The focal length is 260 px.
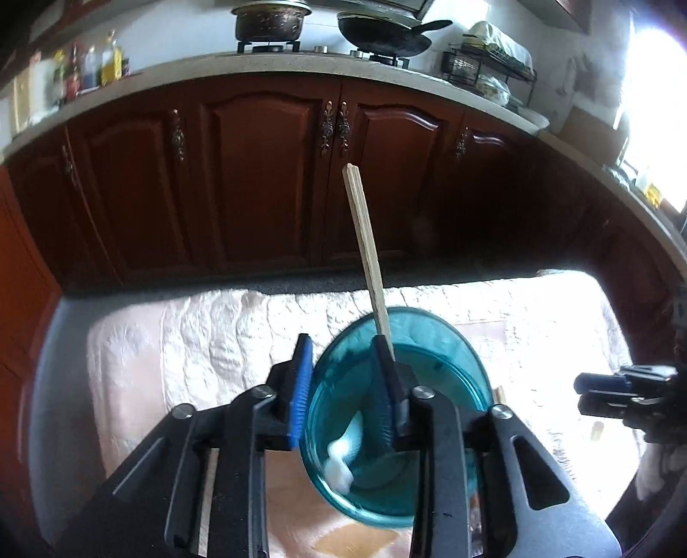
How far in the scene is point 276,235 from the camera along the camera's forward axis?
84.0 cm

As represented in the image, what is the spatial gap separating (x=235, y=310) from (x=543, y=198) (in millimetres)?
1078

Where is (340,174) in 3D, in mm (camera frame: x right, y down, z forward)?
(1, -313, 731)

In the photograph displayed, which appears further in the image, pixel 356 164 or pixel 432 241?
pixel 432 241

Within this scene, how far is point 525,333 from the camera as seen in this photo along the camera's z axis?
0.983ft

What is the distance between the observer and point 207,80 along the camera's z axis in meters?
0.431

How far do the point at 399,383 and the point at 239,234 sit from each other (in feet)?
2.656

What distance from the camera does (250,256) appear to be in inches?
34.31

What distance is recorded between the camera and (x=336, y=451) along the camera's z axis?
0.117 m

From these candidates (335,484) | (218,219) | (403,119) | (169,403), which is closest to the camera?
(335,484)

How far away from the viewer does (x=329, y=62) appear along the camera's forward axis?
467 millimetres

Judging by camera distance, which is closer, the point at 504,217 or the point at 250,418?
the point at 250,418

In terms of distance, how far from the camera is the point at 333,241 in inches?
36.16

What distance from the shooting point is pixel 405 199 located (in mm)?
851

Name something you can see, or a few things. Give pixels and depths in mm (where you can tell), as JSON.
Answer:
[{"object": "white spoon", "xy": [344, 459]}, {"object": "pale quilted cloth", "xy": [193, 344], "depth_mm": 209}, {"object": "wooden chopstick", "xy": [365, 240]}, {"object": "teal cup", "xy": [446, 344], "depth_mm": 154}]

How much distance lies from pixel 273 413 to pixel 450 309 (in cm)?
25.2

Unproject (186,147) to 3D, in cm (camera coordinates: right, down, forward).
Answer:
(-40.0, -34.8, 54.3)

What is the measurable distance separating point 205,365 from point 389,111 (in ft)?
2.367
